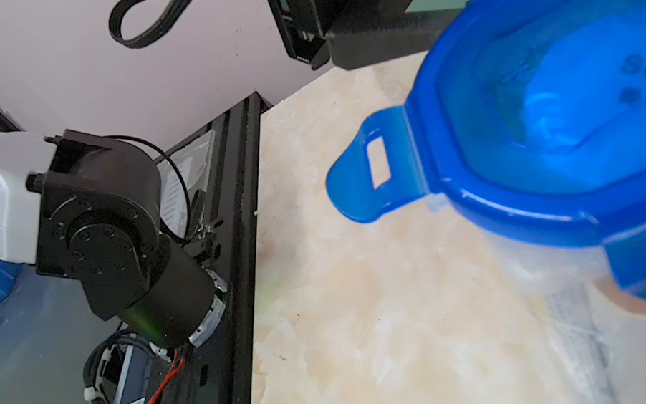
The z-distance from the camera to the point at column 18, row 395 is 450 millimeters.
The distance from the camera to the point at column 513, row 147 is 107 millimeters.
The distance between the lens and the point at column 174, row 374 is 326 millimeters.
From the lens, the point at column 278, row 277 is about 363 millimeters away.
